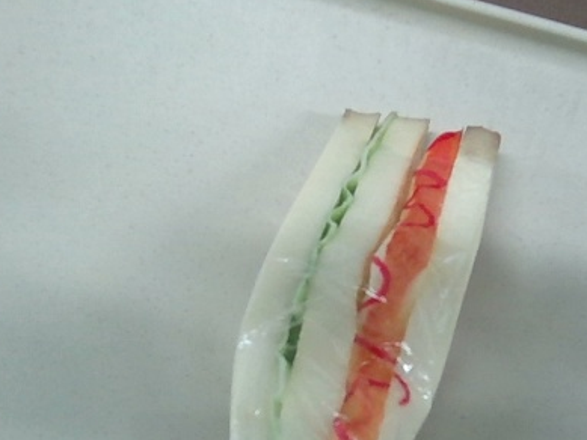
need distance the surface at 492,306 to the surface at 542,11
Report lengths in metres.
0.099
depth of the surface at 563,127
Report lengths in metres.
0.189
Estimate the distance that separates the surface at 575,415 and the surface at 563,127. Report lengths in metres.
0.104
